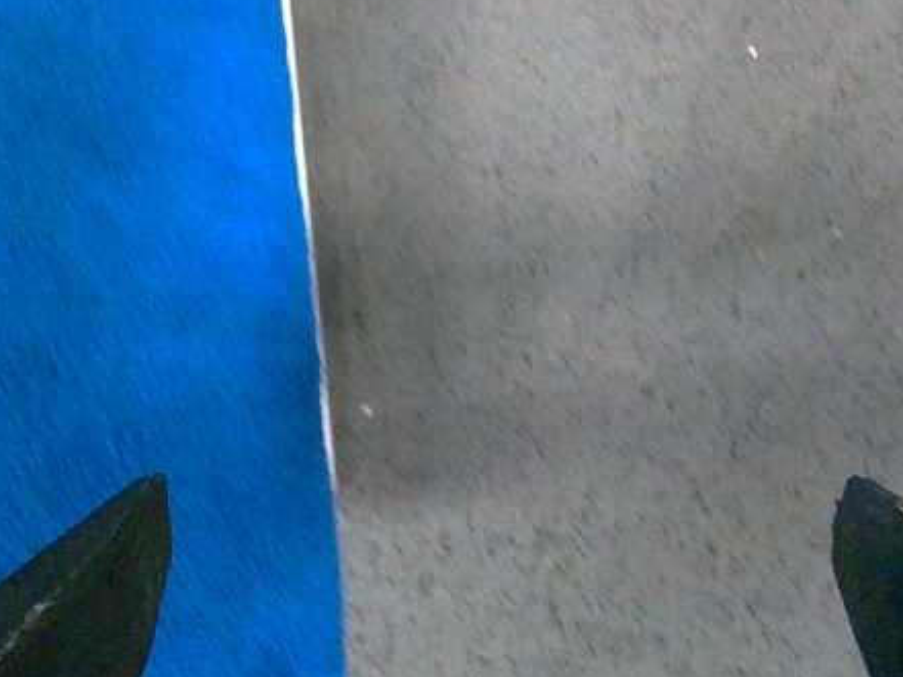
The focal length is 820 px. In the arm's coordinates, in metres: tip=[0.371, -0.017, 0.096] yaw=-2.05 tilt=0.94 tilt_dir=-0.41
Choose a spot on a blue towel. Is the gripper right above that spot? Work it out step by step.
Blue towel: at (52, 264)
Spot straight below the gripper: (479, 629)
Error right in the image ≈ -0.090 m
Error up in the image ≈ 0.060 m
Image right, in the arm's axes = (cos(yaw), sin(yaw)) = (cos(-2.05), sin(-2.05)) = (-0.461, -0.887)
Image up, in the arm's axes = (-sin(yaw), cos(yaw)) = (0.887, -0.461)
Move = error right × image right + error up × image up = -0.090 × (-0.461, -0.887) + 0.060 × (0.887, -0.461) = (0.095, 0.052) m
Target = tip + move = (0.371, -0.017) + (0.095, 0.052) = (0.466, 0.035) m
Length of the move = √(0.095² + 0.052²) = 0.108 m
Lined up (within 0.02 m)? 0.108 ≥ 0.02, so no
